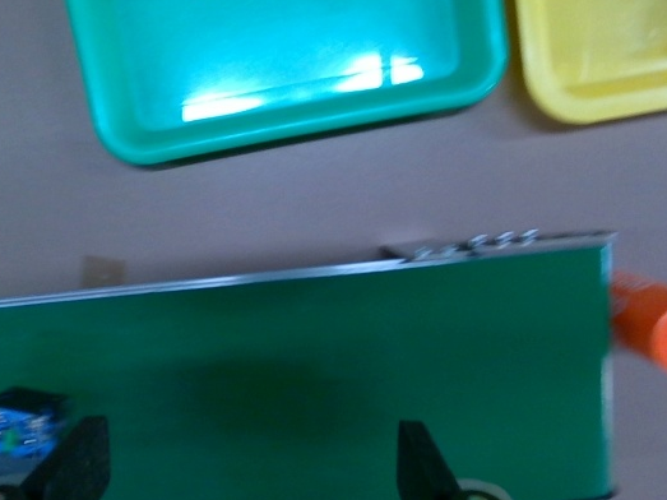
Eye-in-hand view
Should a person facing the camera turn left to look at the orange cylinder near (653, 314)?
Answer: yes
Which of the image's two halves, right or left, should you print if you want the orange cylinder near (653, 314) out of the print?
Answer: left
